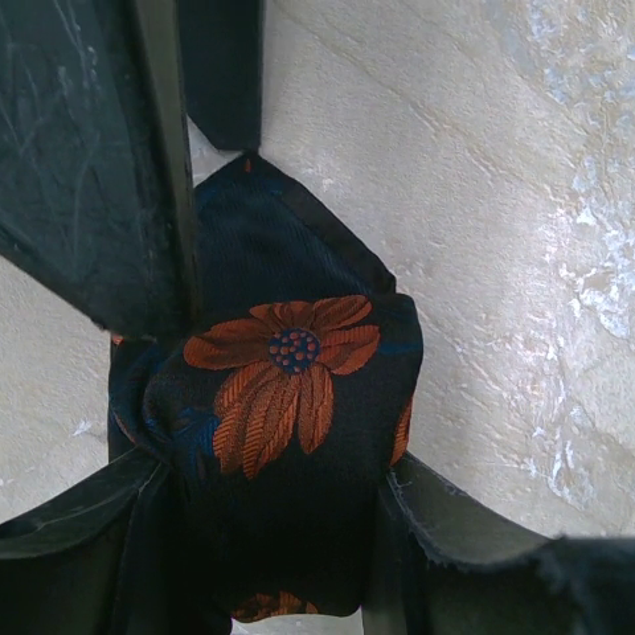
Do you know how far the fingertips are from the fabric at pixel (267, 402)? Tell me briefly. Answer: I'd put it at 52 mm.
